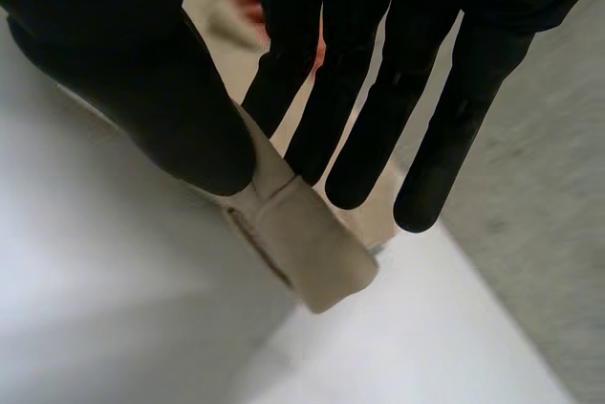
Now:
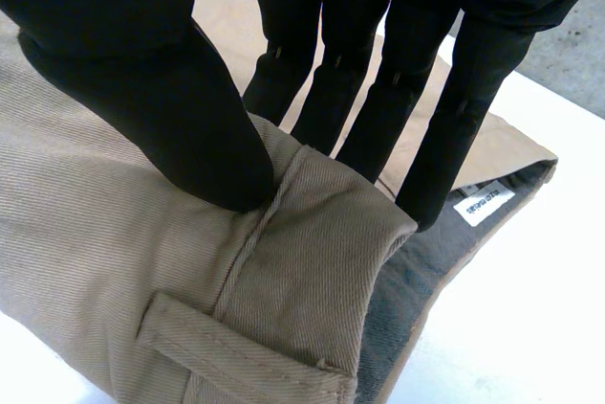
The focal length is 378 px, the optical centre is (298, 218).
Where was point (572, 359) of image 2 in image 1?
out of view
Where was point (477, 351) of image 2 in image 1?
out of view
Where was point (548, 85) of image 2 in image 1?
[467, 255]
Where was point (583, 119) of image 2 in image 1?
[481, 298]
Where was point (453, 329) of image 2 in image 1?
out of view
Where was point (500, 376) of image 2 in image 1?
out of view
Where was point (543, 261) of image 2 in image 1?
out of view
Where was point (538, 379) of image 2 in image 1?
out of view
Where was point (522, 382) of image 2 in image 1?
out of view
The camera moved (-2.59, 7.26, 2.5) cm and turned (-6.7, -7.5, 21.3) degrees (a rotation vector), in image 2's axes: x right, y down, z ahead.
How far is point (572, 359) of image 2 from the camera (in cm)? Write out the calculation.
In image 1: out of view, so can't triangulate
Estimated depth ≈ 17.5 cm
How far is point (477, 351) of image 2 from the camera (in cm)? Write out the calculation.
In image 1: out of view, so can't triangulate
Estimated depth ≈ 16.2 cm
